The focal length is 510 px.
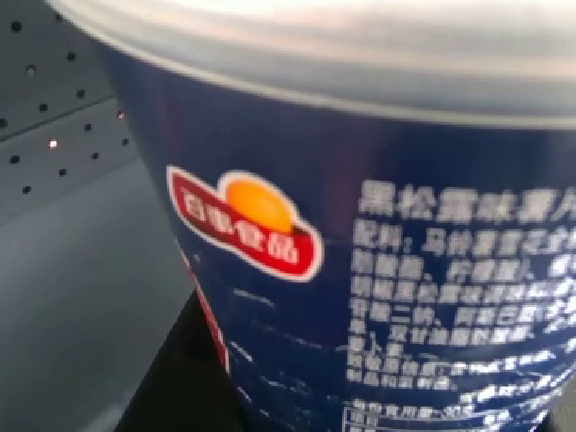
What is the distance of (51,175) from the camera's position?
0.336 meters

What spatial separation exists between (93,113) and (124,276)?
11.3cm

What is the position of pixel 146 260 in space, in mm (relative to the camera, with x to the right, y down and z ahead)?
(-84, 27, 310)

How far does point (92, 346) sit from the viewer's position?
0.864ft

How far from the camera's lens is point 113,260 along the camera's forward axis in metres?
0.307

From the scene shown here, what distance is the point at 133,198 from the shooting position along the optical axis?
1.153ft

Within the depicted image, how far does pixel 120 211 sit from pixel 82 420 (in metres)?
0.143

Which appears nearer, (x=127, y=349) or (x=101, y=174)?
(x=127, y=349)

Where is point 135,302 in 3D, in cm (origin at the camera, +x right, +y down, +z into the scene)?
(-8.4, 4.8, 28.6)

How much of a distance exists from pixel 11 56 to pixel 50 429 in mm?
193

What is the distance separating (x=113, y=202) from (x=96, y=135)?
0.150 feet

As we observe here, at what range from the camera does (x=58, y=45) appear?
300mm

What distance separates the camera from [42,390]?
0.243 meters

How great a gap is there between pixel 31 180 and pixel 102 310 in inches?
4.12

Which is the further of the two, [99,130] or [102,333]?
[99,130]

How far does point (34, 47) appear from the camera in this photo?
0.951ft

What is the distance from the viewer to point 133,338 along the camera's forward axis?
0.269 metres

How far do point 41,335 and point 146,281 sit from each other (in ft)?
0.197

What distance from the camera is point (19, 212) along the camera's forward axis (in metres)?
0.328

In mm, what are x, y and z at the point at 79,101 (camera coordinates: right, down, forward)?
(-129, -71, 328)
